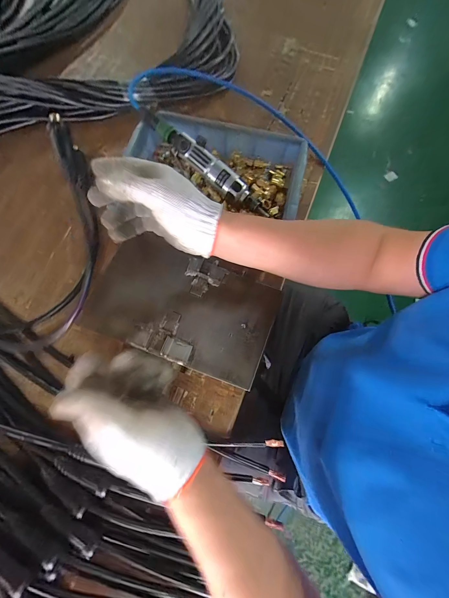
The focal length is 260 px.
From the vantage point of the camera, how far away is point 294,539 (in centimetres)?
97.1

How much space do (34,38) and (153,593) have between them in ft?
3.531

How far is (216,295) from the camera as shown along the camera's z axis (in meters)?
0.428

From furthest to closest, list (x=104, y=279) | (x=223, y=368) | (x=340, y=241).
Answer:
1. (x=104, y=279)
2. (x=223, y=368)
3. (x=340, y=241)

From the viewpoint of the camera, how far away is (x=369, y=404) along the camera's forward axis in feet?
0.893

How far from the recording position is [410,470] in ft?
0.699

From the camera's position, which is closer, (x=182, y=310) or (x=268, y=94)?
(x=182, y=310)

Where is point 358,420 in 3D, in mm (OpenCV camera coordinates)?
(147, 133, 281)

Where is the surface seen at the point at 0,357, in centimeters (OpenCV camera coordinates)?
(-34.7, 9.0, 39.6)

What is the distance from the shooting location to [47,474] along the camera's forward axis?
1.079ft

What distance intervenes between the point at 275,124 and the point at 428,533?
0.666 metres

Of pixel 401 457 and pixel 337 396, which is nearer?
pixel 401 457

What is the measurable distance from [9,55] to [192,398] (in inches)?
32.29

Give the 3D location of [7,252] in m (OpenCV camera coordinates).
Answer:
(-0.396, -0.084, 0.468)

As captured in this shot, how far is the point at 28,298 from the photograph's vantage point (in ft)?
1.440

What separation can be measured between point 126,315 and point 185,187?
230mm

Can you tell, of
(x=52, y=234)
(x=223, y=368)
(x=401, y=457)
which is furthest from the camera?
(x=52, y=234)

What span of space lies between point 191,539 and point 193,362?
0.201 m

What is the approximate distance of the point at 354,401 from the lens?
0.298 meters

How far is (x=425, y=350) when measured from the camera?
24.6 cm

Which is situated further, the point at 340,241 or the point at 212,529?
the point at 340,241

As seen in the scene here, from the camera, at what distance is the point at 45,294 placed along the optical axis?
441mm

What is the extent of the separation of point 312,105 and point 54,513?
85.1 centimetres
